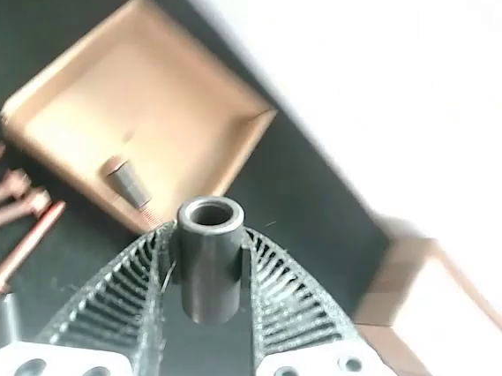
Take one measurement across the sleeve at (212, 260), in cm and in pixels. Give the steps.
True span ≈ 2.0 cm
Edge pixels: (177, 260), (242, 260)
Span in the image = 242 - 177 = 65 px
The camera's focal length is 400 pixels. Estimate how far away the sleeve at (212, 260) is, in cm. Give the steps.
Distance = focal length · true span / span in the image = 400 · 2.0 / 65 = 12.3 cm
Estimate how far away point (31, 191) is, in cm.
29.7
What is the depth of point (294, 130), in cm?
43.5
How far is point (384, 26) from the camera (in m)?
0.333
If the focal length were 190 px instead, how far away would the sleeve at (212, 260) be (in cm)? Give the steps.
Distance = focal length · true span / span in the image = 190 · 2.0 / 65 = 5.8 cm
